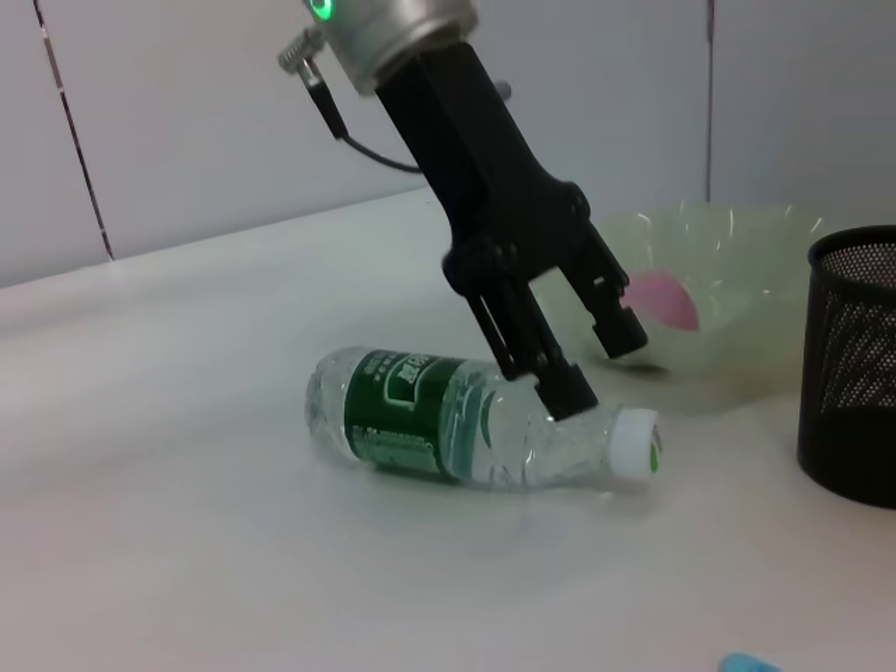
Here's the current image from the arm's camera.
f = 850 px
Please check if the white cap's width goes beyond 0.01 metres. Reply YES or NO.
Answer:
YES.
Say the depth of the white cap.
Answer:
Roughly 0.380 metres.
